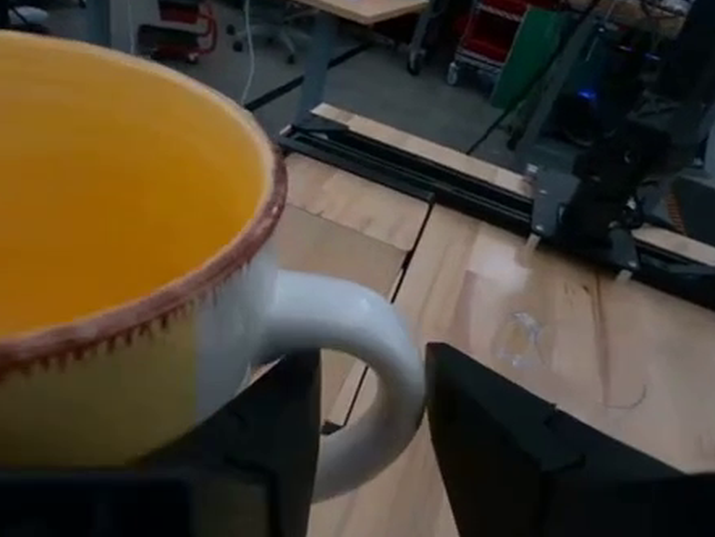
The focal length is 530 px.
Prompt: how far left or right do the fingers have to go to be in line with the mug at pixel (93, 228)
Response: left: 0.07 m

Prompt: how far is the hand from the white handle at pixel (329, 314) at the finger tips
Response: roughly 0.03 m

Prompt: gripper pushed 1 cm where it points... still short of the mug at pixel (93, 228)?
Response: yes

